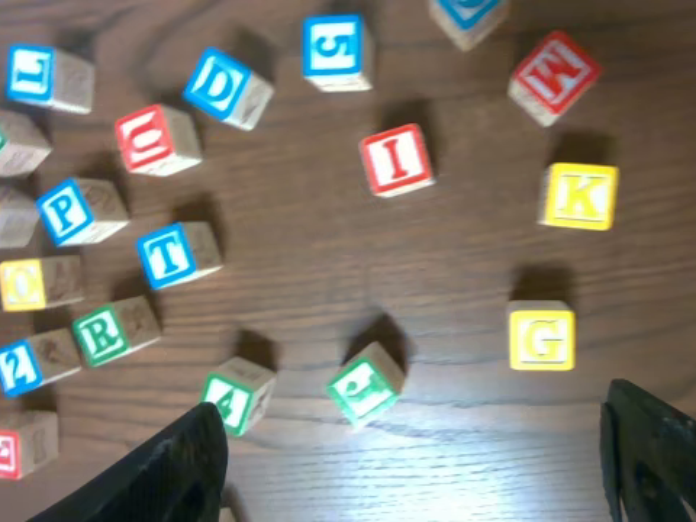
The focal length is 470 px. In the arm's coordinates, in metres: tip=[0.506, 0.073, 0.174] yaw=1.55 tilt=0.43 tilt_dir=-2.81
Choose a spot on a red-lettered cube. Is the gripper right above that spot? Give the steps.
Red-lettered cube: pixel (393, 151)
Going straight down, the gripper lands at: (450, 311)
Offset right in the picture ~ -0.028 m
Offset up in the picture ~ 0.085 m
Picture right, in the arm's axes = (cos(yaw), sin(yaw)) = (cos(1.55), sin(1.55)) = (0.021, 1.000)
Picture up, in the arm's axes = (-sin(yaw), cos(yaw)) = (-1.000, 0.021)
Move = offset right * picture right + offset up * picture up = -0.028 * (0.021, 1.000) + 0.085 * (-1.000, 0.021) = (-0.086, -0.026) m
Target = tip + move = (0.506, 0.073) + (-0.086, -0.026) = (0.420, 0.047) m
Distance to move = sqrt((-0.086)**2 + (-0.026)**2) = 0.090 m
Lined up (within 0.02 m)? 0.090 >= 0.02, so no
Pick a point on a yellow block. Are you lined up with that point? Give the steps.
Yellow block: pixel (19, 273)
Going straight down, the gripper lands at: (450, 311)
Offset right in the picture ~ -0.257 m
Offset up in the picture ~ 0.021 m
Picture right, in the arm's axes = (cos(yaw), sin(yaw)) = (cos(1.55), sin(1.55)) = (0.021, 1.000)
Picture up, in the arm's axes = (-sin(yaw), cos(yaw)) = (-1.000, 0.021)
Move = offset right * picture right + offset up * picture up = -0.257 * (0.021, 1.000) + 0.021 * (-1.000, 0.021) = (-0.026, -0.257) m
Target = tip + move = (0.506, 0.073) + (-0.026, -0.257) = (0.480, -0.184) m
Distance to move = sqrt((-0.026)**2 + (-0.257)**2) = 0.258 m
Lined up (within 0.02 m)? 0.258 >= 0.02, so no
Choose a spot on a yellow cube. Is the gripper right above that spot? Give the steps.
Yellow cube: pixel (580, 195)
Going straight down, the gripper lands at: (450, 311)
Offset right in the picture ~ 0.064 m
Offset up in the picture ~ 0.062 m
Picture right, in the arm's axes = (cos(yaw), sin(yaw)) = (cos(1.55), sin(1.55)) = (0.021, 1.000)
Picture up, in the arm's axes = (-sin(yaw), cos(yaw)) = (-1.000, 0.021)
Move = offset right * picture right + offset up * picture up = 0.064 * (0.021, 1.000) + 0.062 * (-1.000, 0.021) = (-0.061, 0.065) m
Target = tip + move = (0.506, 0.073) + (-0.061, 0.065) = (0.445, 0.138) m
Distance to move = sqrt((-0.061)**2 + 0.065**2) = 0.089 m
Lined up (within 0.02 m)? 0.089 >= 0.02, so no
